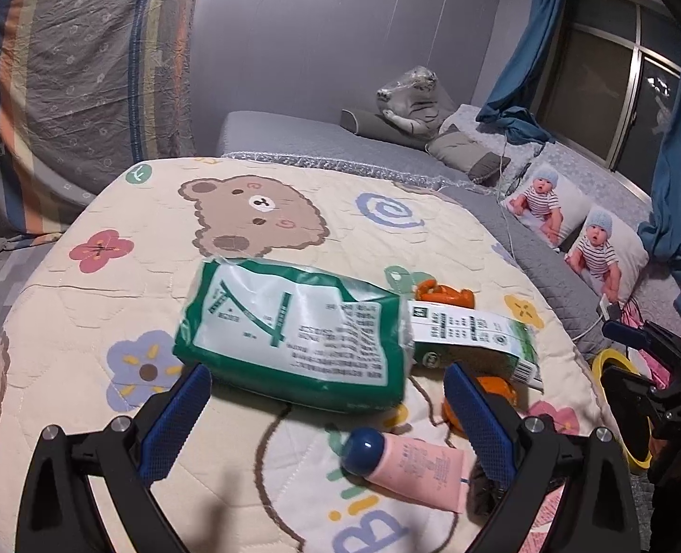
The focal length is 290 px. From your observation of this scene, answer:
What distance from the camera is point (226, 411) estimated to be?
16.9cm

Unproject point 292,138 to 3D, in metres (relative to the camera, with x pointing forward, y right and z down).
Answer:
(1.195, -0.211, -0.623)

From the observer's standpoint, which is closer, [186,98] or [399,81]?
[186,98]

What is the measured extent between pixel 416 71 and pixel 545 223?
124.8cm

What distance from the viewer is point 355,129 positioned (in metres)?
1.682

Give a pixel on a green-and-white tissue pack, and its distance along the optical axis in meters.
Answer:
(296,337), 0.175 meters

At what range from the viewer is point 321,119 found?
5.955ft

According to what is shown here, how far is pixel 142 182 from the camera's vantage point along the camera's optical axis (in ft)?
1.235

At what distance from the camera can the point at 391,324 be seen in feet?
0.647

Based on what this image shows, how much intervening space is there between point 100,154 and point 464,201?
170.8cm

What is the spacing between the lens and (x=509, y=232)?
970 mm

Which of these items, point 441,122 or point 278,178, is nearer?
point 278,178

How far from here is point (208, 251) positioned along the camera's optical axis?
28.7 cm

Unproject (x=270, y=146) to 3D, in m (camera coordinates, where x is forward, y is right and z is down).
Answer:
(1.031, -0.268, -0.508)

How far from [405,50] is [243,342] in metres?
2.291

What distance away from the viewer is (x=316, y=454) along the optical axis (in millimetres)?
161

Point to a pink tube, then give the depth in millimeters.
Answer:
(410,465), 147 millimeters

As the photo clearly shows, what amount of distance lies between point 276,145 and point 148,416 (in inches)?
45.69

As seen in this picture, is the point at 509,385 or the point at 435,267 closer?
the point at 509,385
